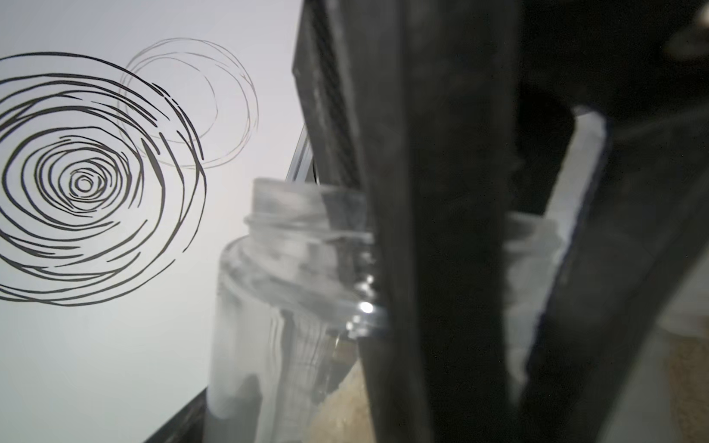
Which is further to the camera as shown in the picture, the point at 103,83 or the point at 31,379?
the point at 103,83

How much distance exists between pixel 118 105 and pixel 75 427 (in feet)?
1.318

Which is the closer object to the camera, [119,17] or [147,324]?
[147,324]

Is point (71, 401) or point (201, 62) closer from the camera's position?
point (71, 401)

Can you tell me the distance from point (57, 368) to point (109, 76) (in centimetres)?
37.4

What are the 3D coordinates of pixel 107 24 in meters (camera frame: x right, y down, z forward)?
(-0.364, -0.273, 0.435)

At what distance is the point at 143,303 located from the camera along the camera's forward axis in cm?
40.7

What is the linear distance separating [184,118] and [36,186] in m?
0.196

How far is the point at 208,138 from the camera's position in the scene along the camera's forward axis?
0.459m

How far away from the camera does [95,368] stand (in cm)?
38.3

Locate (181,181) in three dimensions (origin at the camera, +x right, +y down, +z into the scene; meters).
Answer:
(-0.258, -0.056, 0.440)

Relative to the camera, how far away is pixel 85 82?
1.372 feet

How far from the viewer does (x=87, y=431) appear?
372 millimetres

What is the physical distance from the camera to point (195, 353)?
16.42 inches

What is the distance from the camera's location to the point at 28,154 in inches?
15.33

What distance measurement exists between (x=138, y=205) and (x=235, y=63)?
0.259m

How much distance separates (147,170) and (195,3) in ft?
0.895

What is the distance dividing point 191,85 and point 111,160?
0.507 feet

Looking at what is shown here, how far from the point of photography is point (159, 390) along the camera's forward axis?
400 millimetres

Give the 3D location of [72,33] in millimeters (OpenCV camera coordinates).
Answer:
(-401, -251, 420)

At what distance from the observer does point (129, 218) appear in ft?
1.360
